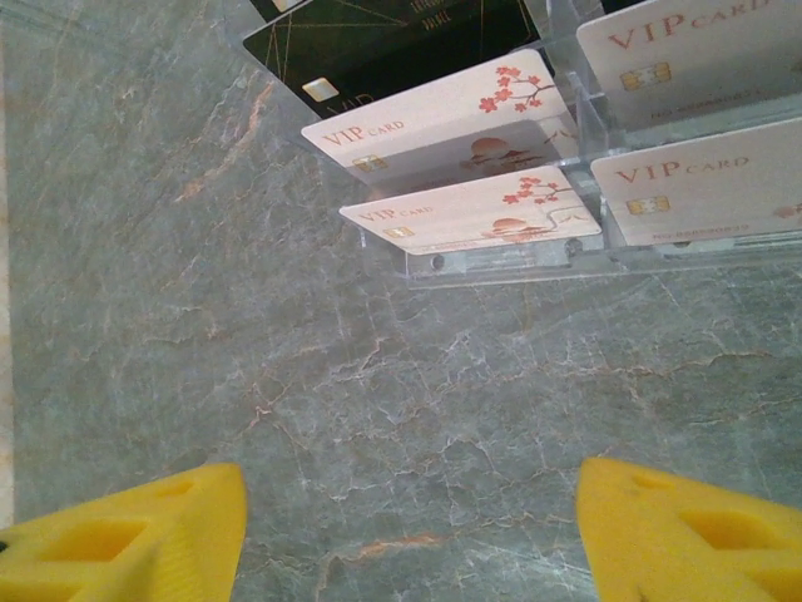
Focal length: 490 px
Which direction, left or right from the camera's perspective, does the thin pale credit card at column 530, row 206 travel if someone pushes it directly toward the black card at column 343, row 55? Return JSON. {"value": "left"}
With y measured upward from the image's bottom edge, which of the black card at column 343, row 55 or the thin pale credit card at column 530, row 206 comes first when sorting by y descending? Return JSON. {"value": "the black card"}
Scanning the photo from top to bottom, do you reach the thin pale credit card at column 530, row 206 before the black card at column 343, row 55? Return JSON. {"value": "no"}
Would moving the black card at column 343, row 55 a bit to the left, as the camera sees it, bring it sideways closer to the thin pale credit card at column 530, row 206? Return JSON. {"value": "no"}
